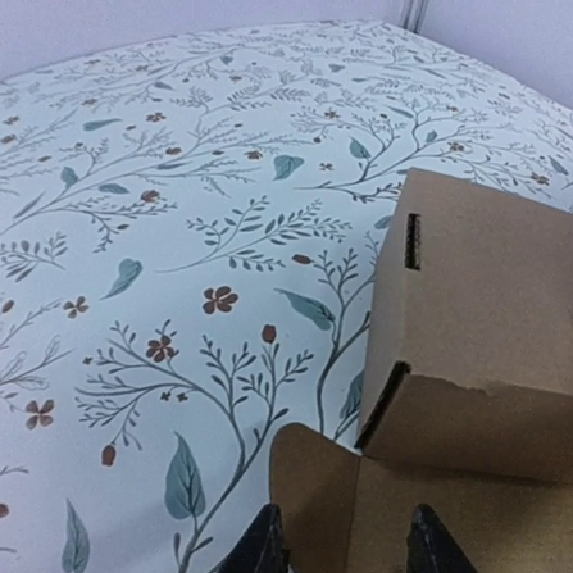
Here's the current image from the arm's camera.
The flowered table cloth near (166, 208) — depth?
Approx. 22.9 cm.
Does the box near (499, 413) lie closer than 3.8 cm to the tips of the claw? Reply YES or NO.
NO.
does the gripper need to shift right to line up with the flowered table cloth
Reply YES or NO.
NO.
